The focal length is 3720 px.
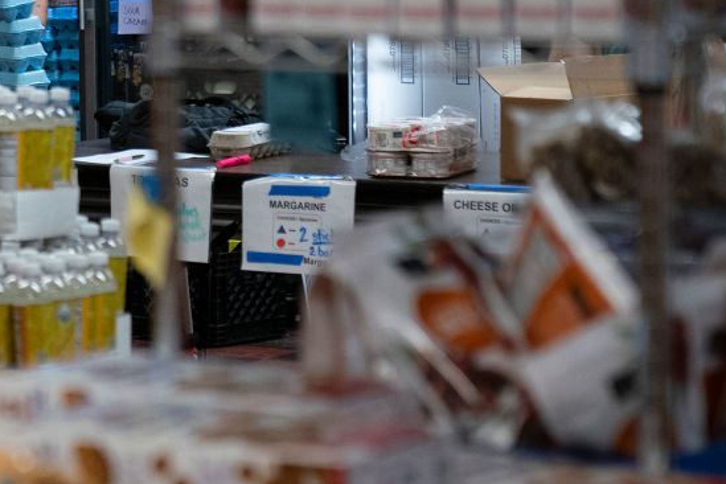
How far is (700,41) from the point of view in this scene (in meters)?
5.58

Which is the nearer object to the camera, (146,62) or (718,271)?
(718,271)

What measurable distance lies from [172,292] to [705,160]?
32.2 inches

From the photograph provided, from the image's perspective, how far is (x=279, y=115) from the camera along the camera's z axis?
16.4ft

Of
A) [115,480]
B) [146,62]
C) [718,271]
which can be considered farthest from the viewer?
[146,62]

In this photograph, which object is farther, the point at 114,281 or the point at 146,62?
the point at 146,62

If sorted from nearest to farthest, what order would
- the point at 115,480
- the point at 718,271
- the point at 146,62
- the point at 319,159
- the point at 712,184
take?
the point at 115,480 → the point at 718,271 → the point at 712,184 → the point at 319,159 → the point at 146,62

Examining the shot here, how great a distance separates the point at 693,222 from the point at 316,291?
90 centimetres

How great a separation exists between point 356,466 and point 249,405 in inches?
17.4

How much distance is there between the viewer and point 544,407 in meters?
3.80

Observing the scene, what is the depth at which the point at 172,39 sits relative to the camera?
4486mm

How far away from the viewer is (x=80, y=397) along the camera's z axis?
384 centimetres

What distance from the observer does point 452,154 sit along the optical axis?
1066cm

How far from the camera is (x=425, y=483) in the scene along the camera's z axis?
11.4 ft

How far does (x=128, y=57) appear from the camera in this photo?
15.6 m

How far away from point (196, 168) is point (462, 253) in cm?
722

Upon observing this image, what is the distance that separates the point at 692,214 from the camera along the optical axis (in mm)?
4896

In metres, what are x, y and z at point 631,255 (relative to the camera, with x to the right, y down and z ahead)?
(0.32, 0.02, 4.51)

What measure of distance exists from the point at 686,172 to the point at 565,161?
0.16m

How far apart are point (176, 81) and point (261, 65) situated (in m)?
0.11

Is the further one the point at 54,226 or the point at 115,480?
the point at 54,226

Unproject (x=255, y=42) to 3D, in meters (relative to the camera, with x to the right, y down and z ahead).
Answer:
(-0.14, -0.26, 4.90)

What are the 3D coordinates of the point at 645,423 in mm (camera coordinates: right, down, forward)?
(292, 187, 3855)
